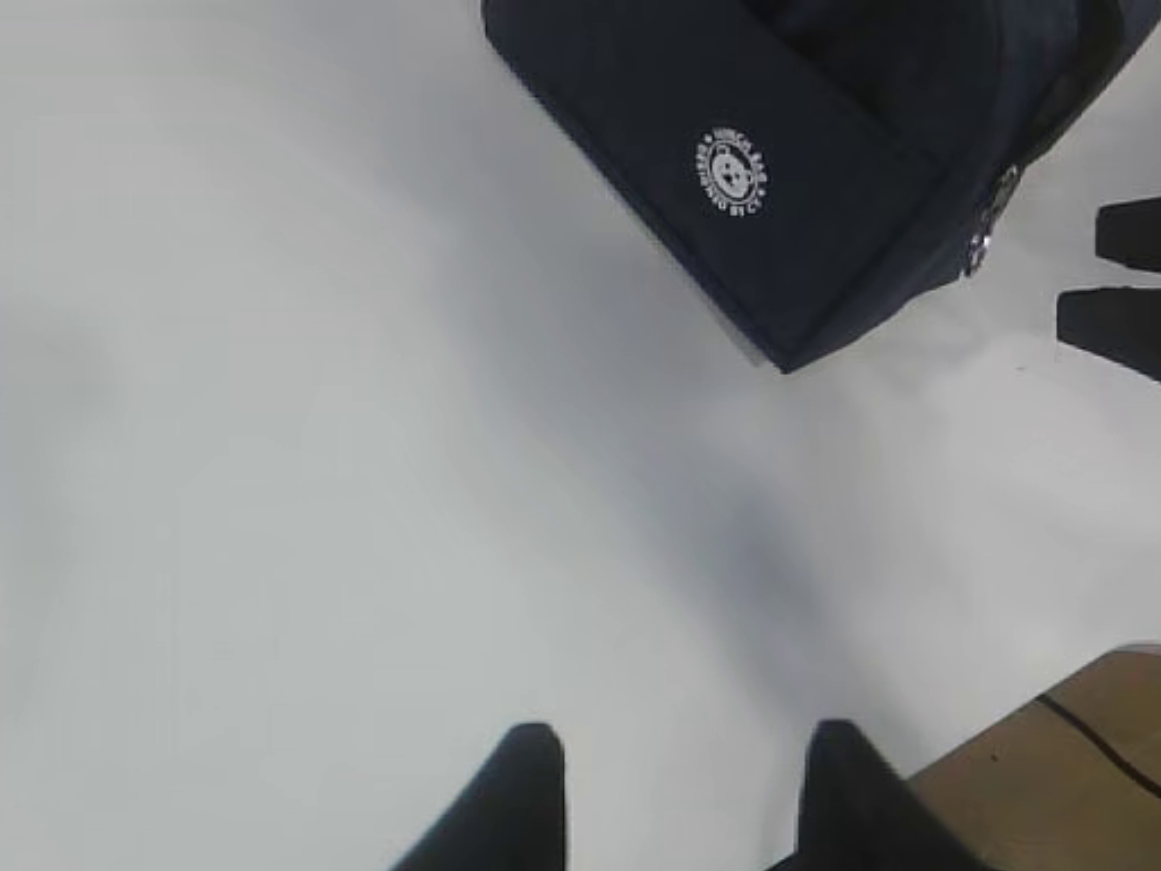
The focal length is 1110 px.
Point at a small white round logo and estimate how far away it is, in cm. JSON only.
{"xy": [726, 159], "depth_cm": 44.5}
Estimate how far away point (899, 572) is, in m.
0.49
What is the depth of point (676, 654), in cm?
45.1
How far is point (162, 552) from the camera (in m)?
0.42
